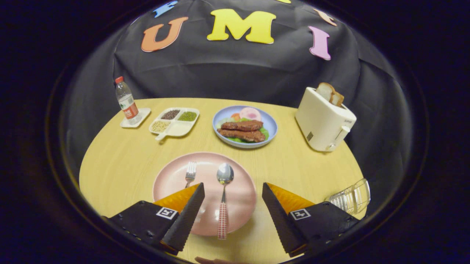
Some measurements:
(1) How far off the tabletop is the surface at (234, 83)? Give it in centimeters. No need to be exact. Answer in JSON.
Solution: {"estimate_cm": 8}
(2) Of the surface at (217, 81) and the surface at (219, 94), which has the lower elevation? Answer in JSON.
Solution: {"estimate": "surface at (219, 94)"}
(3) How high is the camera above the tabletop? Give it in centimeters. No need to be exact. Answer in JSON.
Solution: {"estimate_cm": 25}
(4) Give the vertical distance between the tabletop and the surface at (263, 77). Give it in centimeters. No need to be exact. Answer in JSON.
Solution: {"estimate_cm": 13}
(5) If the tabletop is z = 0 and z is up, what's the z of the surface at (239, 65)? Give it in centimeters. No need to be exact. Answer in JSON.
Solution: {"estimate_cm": 20}
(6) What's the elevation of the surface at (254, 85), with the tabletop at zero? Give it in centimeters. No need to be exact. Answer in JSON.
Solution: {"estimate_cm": 8}
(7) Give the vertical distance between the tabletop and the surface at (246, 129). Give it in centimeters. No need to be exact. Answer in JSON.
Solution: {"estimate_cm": 4}
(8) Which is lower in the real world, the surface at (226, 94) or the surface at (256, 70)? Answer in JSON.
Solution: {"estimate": "surface at (226, 94)"}
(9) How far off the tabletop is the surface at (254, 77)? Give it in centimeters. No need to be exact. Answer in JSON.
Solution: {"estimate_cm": 12}
